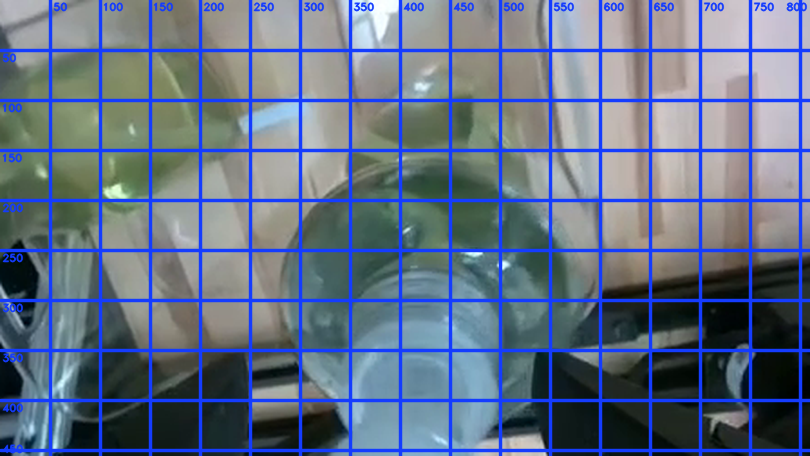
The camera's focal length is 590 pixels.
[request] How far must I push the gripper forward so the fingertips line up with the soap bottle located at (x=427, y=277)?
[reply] 1.9 centimetres
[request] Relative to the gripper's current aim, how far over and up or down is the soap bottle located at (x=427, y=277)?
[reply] right: 0.6 centimetres, up: 1.3 centimetres
